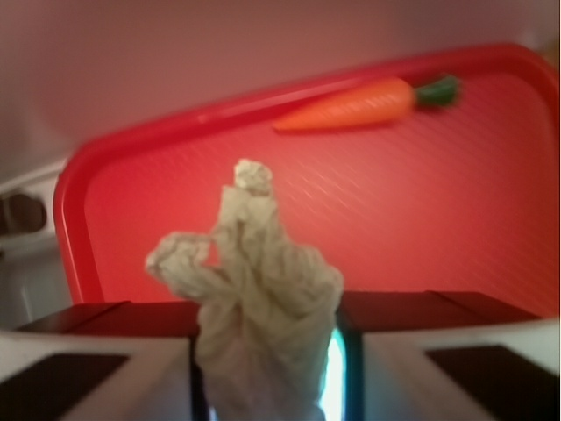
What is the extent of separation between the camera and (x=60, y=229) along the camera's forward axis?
0.751 feet

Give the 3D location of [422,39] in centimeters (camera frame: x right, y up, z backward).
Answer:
(10.6, 11.9, -18.6)

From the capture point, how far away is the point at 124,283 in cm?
23.9

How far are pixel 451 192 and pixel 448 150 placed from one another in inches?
1.26

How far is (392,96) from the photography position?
0.20 metres

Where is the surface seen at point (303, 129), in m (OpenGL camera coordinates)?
(0.027, 0.063, -0.213)

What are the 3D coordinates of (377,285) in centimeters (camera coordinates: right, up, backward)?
(8.5, -5.4, -22.0)

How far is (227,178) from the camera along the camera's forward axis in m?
0.23

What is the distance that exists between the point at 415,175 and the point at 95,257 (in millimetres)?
267

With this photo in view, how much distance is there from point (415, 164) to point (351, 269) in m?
0.09

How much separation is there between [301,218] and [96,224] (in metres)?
0.17

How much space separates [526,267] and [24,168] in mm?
426

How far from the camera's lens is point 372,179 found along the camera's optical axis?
0.22 meters

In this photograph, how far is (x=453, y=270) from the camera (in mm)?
215

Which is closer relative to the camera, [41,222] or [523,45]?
[523,45]

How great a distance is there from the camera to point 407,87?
0.635 ft

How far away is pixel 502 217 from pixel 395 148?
3.93 inches

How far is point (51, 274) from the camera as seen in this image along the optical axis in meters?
0.27

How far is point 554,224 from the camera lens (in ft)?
0.68
